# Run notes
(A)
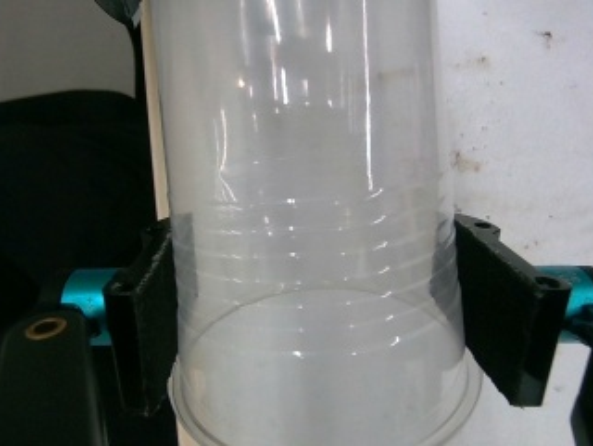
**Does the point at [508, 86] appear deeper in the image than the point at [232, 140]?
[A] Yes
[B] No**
A

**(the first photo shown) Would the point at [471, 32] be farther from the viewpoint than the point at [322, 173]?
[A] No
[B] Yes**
B

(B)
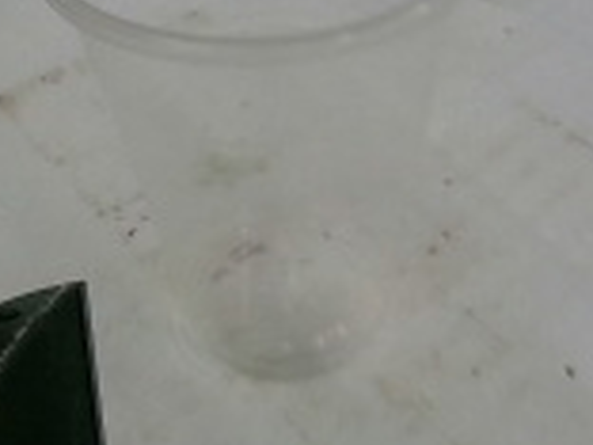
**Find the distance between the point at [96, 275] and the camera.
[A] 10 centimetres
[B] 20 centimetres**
B

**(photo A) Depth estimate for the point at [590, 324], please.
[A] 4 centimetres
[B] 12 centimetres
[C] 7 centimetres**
C

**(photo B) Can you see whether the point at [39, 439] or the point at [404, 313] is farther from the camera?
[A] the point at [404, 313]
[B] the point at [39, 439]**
A

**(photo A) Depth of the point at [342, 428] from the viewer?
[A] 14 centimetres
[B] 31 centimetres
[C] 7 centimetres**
C

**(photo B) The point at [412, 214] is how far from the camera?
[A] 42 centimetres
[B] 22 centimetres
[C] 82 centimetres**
B

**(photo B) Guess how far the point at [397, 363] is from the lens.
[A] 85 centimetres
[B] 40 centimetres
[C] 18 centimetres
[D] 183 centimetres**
C

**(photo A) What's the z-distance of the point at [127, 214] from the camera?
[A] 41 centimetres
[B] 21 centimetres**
A

